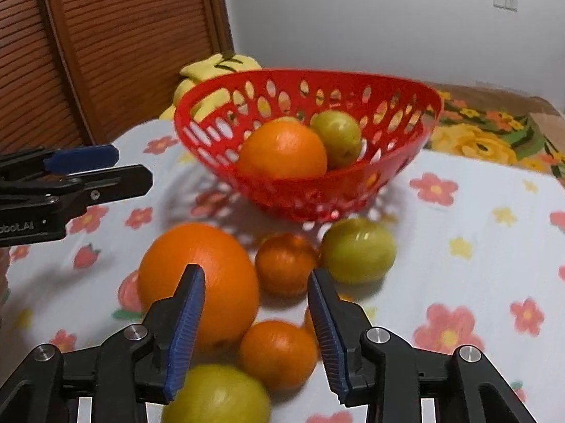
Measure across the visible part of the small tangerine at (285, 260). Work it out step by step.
True size: about 4.7 cm
Edges: (276, 297), (292, 235)
Size in pixels = sqrt((292 - 276)^2 + (297 - 235)^2) = 64 px
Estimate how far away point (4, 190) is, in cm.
12.8
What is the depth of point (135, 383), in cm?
6.1
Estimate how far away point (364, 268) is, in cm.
20.2
